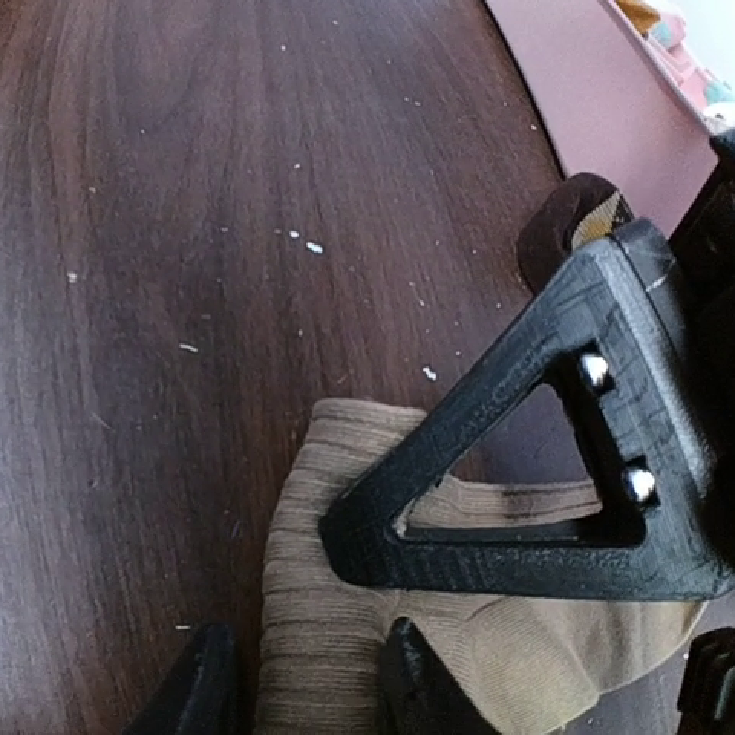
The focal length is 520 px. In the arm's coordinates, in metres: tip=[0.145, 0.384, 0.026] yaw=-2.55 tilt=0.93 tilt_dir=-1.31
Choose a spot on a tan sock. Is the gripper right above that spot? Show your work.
Tan sock: at (533, 662)
Where the gripper would land: (292, 639)
Error right in the image: about 0.074 m
Error up in the image: about -0.016 m
Image right, in the arm's axes = (cos(yaw), sin(yaw)) = (cos(-2.55), sin(-2.55)) = (-0.830, -0.558)
Image up, in the arm's axes = (-sin(yaw), cos(yaw)) = (0.558, -0.830)
Move = error right * image right + error up * image up = 0.074 * (-0.830, -0.558) + (-0.016) * (0.558, -0.830) = (-0.070, -0.028) m
New position = tip + move = (0.145, 0.384) + (-0.070, -0.028) = (0.075, 0.356) m
Distance to move = sqrt((-0.070)^2 + (-0.028)^2) = 0.075 m
Lined up (within 0.02 m)? 0.075 >= 0.02, so no
